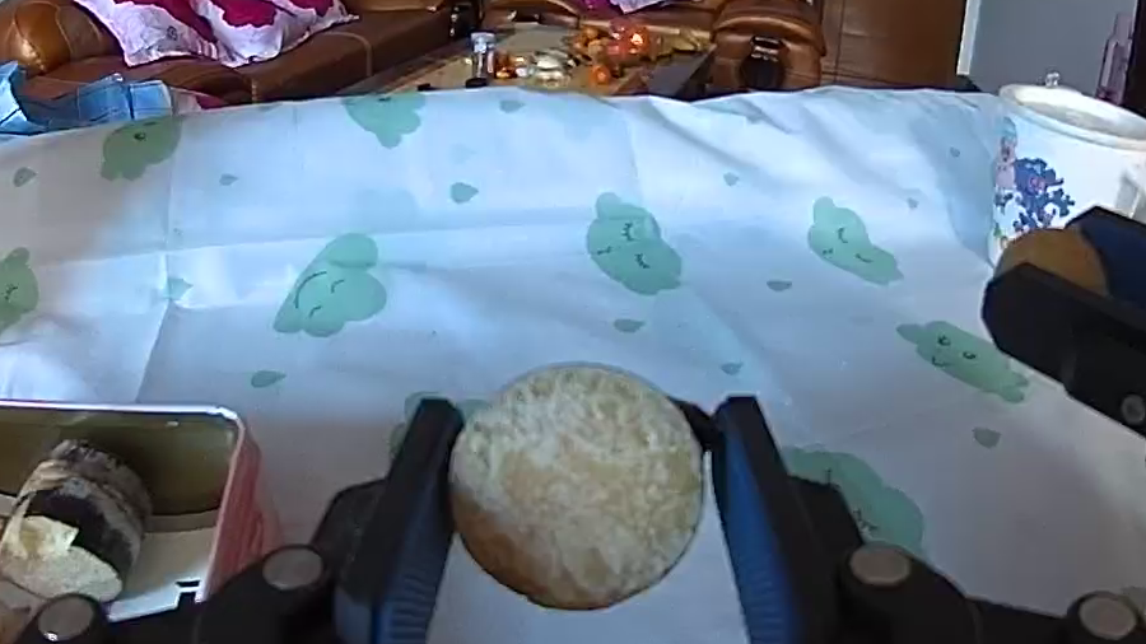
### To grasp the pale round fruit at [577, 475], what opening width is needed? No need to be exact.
About 3 cm

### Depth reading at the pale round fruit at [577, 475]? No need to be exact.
About 10 cm

